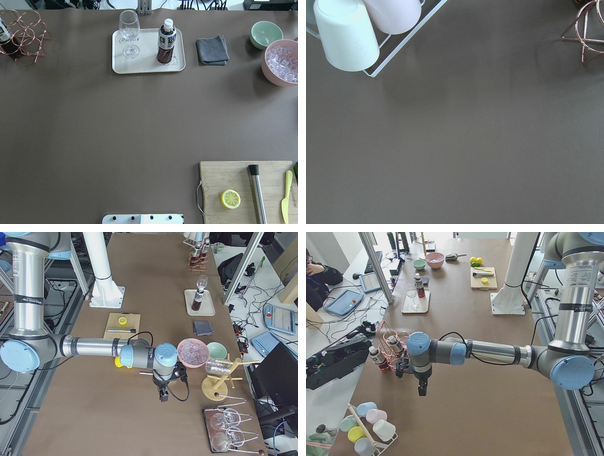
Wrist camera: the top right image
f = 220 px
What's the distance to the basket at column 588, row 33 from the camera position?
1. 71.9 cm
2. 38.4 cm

2

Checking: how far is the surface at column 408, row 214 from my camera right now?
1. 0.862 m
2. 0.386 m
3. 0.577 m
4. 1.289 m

2

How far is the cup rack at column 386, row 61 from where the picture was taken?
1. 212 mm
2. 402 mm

2

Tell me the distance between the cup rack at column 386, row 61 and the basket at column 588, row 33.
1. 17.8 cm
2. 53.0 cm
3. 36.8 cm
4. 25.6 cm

3

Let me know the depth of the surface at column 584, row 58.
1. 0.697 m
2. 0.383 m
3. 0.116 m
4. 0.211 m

2

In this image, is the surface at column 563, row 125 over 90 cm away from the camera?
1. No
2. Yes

1

